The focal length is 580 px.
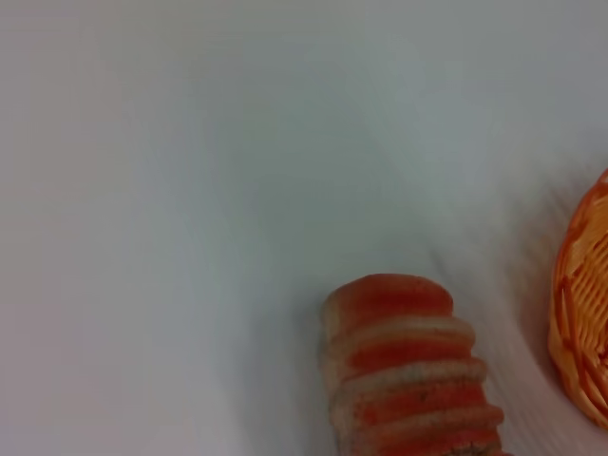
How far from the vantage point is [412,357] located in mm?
193

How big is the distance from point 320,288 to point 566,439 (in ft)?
0.396

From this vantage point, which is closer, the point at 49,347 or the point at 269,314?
the point at 49,347

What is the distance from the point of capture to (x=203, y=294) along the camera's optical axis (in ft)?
0.719

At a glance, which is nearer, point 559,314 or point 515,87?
point 559,314

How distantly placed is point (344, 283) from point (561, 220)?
0.135 metres

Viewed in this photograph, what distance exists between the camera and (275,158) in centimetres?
26.1

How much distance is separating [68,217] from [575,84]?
0.308 metres

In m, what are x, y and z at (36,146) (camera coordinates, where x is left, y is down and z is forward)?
(0.100, -0.032, 0.224)

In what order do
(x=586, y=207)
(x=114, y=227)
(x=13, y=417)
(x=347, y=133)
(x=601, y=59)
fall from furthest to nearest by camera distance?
(x=601, y=59) → (x=347, y=133) → (x=586, y=207) → (x=114, y=227) → (x=13, y=417)

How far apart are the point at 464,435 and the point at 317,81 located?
181mm

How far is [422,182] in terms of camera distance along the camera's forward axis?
0.283 m

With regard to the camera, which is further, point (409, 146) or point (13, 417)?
point (409, 146)

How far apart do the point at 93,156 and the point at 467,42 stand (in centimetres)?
23.1

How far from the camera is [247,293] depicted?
0.225 m

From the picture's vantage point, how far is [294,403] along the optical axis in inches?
8.33

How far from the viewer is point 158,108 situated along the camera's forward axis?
0.251 meters

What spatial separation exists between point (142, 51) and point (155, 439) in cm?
16.7

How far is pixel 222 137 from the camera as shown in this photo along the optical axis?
25.6cm

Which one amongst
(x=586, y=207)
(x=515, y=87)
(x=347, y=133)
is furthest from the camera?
(x=515, y=87)

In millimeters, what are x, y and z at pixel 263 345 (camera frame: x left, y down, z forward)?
(13, 43, 218)

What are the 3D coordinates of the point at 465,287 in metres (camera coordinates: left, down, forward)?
(-0.076, 0.026, 0.263)

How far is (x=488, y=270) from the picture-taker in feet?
0.892
